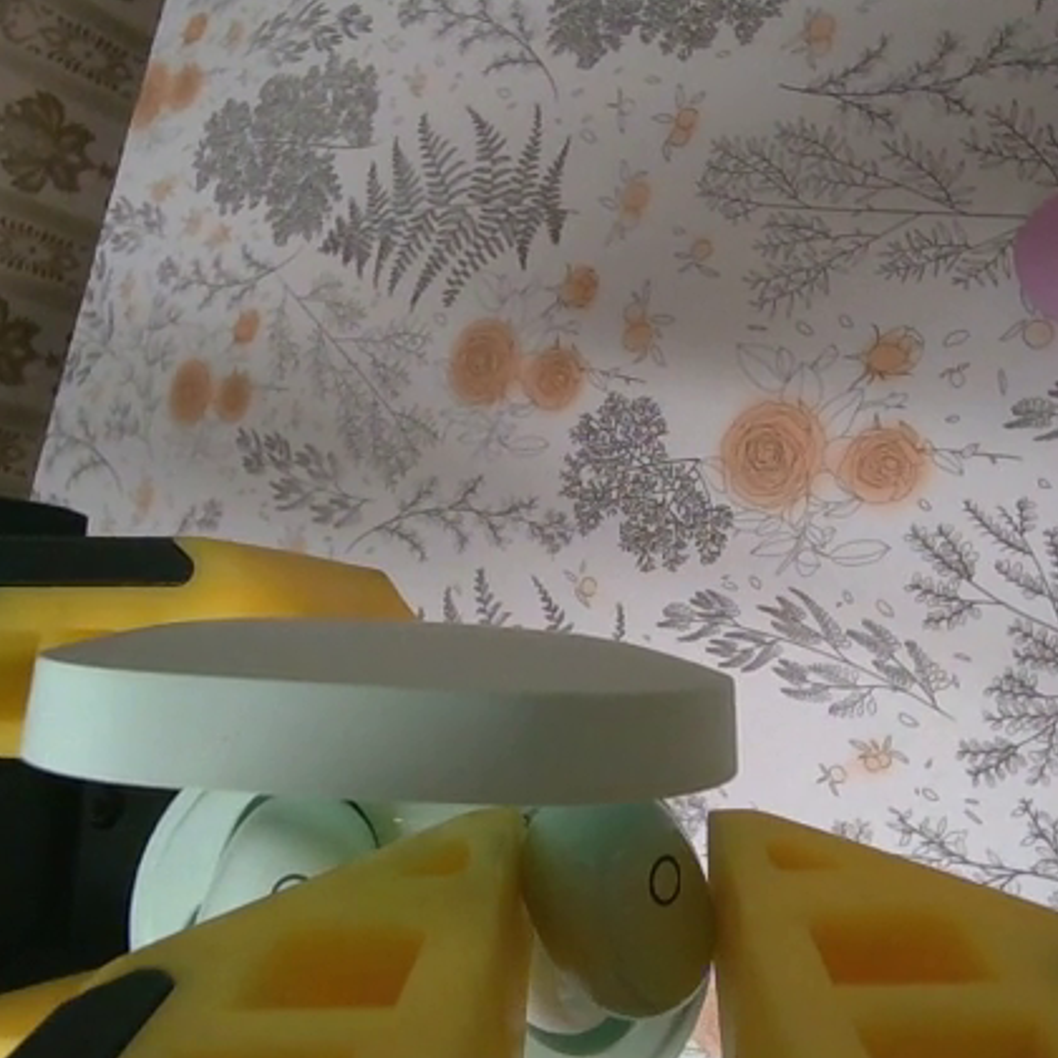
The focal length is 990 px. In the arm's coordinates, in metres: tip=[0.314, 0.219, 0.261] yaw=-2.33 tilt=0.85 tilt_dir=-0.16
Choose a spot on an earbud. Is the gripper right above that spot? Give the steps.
Earbud: pixel (605, 887)
Going straight down, the gripper lands at: (619, 855)
Gap right in the picture ≈ 0.005 m
Gap up in the picture ≈ -0.001 m
Picture right, in the arm's axes = (cos(yaw), sin(yaw)) = (cos(-2.33), sin(-2.33)) = (-0.688, -0.725)
Picture up, in the arm's axes = (-sin(yaw), cos(yaw)) = (0.725, -0.688)
Move = gap right · picture right + gap up · picture up = 0.005 · (-0.688, -0.725) + (-0.001) · (0.725, -0.688) = (-0.004, -0.003) m
Target = tip + move = (0.314, 0.219) + (-0.004, -0.003) = (0.310, 0.216) m
Length of the move = √((-0.004)² + (-0.003)²) = 0.005 m
Lined up (within 0.02 m)? 0.005 < 0.02, so yes
